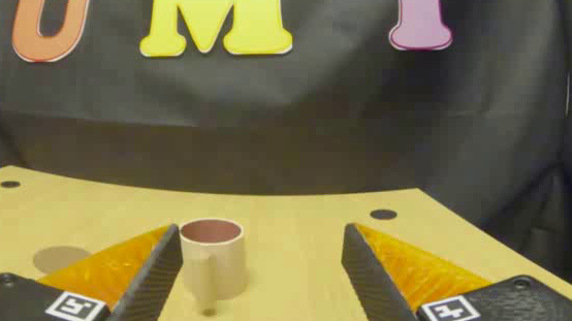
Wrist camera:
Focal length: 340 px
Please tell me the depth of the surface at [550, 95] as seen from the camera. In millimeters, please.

654 mm

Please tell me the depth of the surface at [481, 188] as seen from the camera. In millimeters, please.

750 mm

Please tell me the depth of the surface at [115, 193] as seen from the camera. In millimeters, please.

685 mm

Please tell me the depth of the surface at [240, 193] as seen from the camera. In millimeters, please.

779 mm

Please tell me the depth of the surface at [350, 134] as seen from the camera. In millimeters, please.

723 mm

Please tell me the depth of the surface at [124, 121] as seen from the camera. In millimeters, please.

701 mm

